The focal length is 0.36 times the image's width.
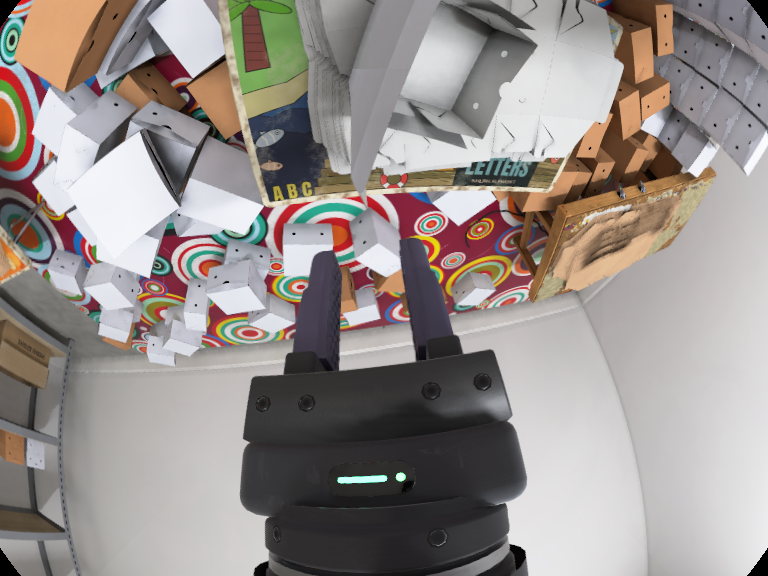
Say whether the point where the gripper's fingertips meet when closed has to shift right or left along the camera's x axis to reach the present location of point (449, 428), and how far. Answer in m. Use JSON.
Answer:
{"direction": "right", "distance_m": 0.022}

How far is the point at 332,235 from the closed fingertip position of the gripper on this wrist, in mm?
555

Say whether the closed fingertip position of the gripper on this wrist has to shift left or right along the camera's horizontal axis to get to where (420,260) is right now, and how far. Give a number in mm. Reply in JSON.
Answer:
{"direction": "right", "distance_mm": 21}

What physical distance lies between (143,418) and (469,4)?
176.2cm

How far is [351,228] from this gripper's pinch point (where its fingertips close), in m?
0.56

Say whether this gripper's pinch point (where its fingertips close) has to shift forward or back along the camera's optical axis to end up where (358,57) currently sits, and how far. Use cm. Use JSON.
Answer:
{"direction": "forward", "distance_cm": 6.2}

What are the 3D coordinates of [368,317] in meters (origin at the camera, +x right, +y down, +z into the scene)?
(-0.056, 0.106, 1.002)

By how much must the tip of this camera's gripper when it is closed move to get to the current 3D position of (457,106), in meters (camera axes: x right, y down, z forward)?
(0.090, -0.192, 0.134)

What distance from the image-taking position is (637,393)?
3.254ft

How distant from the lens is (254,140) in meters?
0.28

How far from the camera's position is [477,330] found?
1.32 m

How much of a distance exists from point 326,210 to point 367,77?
0.53 meters

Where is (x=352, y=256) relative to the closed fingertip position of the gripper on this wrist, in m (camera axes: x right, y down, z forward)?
(-0.085, -0.078, 0.678)

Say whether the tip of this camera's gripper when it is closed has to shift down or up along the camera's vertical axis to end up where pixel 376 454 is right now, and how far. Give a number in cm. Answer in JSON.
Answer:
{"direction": "down", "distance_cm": 5.1}

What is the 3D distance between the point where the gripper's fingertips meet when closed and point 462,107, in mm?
245

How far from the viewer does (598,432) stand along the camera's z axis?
3.370 ft

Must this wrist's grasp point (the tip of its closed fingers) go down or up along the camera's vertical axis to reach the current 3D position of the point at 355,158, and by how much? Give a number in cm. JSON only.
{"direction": "up", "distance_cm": 4.6}

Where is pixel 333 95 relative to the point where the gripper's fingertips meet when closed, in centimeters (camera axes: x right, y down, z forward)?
(-4.7, -19.0, 11.5)

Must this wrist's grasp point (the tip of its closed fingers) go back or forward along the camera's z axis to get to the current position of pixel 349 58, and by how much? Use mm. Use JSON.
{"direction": "forward", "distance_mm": 78}

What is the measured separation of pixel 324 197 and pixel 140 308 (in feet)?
2.93
